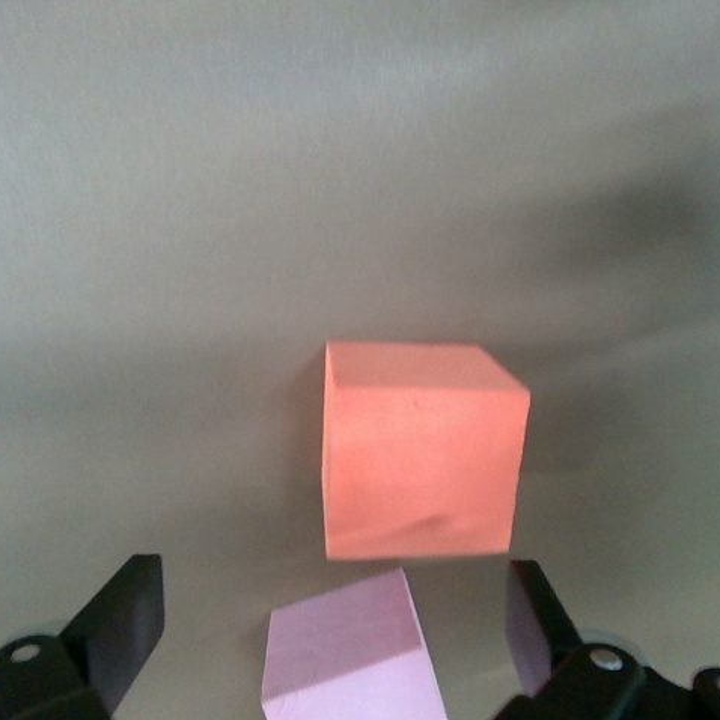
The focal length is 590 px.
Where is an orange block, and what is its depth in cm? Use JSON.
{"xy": [425, 421], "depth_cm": 18.0}
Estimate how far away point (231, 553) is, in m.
0.25
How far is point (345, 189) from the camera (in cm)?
21.4
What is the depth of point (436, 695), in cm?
21.5
